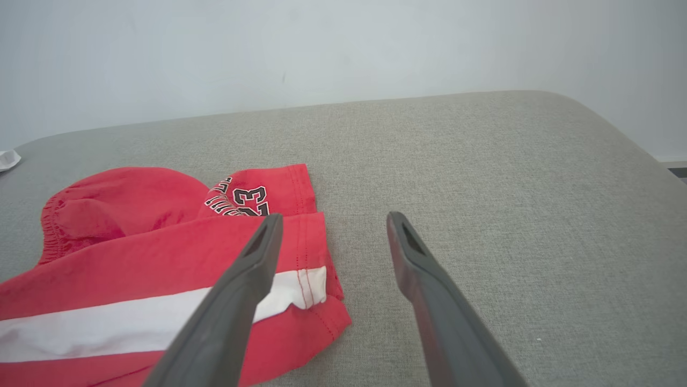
In this picture, how far from the camera is the printed hem at [253, 196]?
=> 241 millimeters
From the camera, how far is the spot at pixel [562, 41]?
=> 483 millimeters
What's the camera's distance to the spot at pixel [182, 30]?
=> 502 millimeters
which of the spot at pixel [92, 278] and the spot at pixel [569, 157] does the camera see from farther away
=> the spot at pixel [569, 157]
